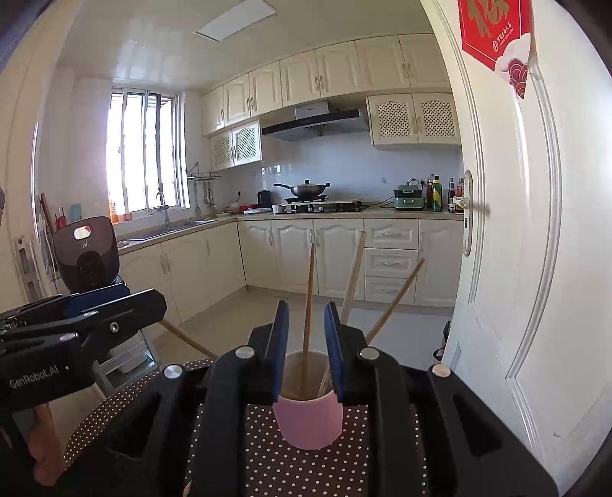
1. Any idea how far the point at <454, 362> is from the cup at <308, 420>? Tell me briefly.
Roughly 0.643m in a straight line.
2. How much more distant than the cup at <308, 420> is the point at <339, 293>? Tell me briefly.
1.661m farther.
3. Say the depth of the point at <454, 362>. Tell me briefly.
Depth: 0.576m.
4. Is the distance from the camera to the point at <202, 377> greater than the distance to the point at <337, 174>?
No
5. Distance from the point at <335, 443> to the point at <337, 174>? Tell me briefly.
About 2.096m, straight-line.
6. From where this photo was taken, how far away is the point at <123, 385>? Tell me briefly.
The depth is 0.618m.
